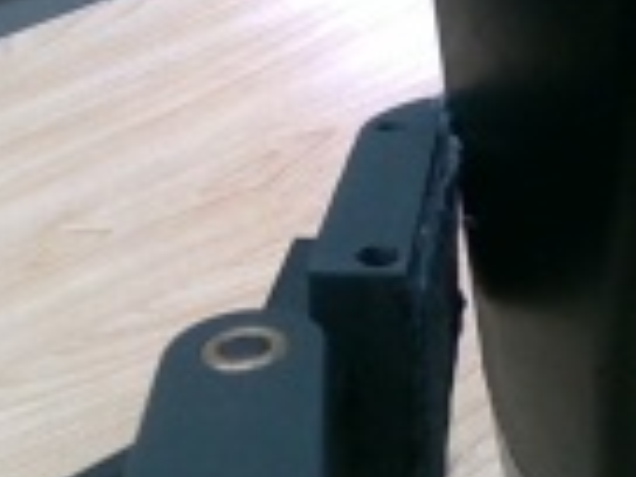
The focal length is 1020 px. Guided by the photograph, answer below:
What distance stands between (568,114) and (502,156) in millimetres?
16

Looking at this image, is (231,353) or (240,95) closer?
(231,353)

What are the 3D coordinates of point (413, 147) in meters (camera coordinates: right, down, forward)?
(0.010, -0.009, 0.102)

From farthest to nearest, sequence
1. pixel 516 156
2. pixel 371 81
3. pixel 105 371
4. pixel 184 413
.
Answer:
pixel 371 81 → pixel 105 371 → pixel 516 156 → pixel 184 413

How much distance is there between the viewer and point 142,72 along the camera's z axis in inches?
20.06

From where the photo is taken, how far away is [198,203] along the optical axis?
42.9 cm

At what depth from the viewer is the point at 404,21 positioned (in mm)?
496

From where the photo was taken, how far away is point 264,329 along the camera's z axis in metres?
0.08

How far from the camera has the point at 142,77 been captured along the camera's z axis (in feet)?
1.66

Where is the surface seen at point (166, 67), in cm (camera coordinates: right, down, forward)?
(-7.2, -8.4, 50.8)

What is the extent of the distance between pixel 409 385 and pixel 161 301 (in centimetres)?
31.8

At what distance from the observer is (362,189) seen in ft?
0.30

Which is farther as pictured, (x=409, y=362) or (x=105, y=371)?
(x=105, y=371)

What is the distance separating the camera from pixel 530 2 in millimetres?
85

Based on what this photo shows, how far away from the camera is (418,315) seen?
80 mm

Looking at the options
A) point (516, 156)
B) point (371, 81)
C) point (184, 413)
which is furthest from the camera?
point (371, 81)

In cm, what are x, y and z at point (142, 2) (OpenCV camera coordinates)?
(-9.2, -12.7, 55.8)

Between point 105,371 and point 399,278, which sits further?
point 105,371

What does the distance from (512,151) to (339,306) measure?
0.03m

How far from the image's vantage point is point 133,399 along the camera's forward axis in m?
0.36

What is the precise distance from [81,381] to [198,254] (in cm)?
6.3
